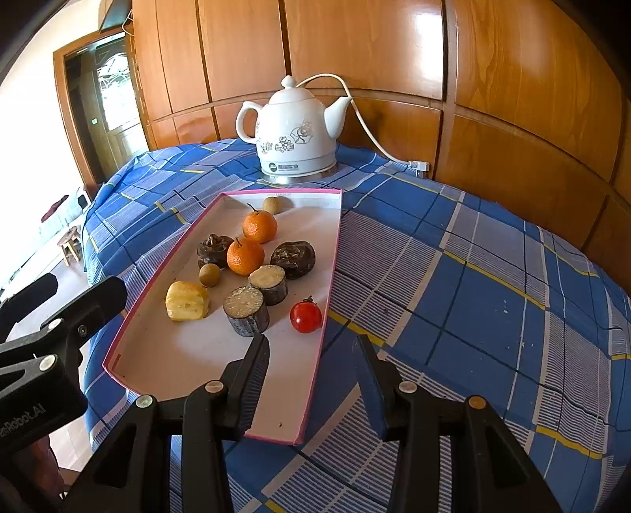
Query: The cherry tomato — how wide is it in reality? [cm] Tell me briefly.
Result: The estimated width of the cherry tomato is 2.5 centimetres.
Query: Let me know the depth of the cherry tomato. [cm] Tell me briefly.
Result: From the viewpoint of this photo, the cherry tomato is 19.1 centimetres away.
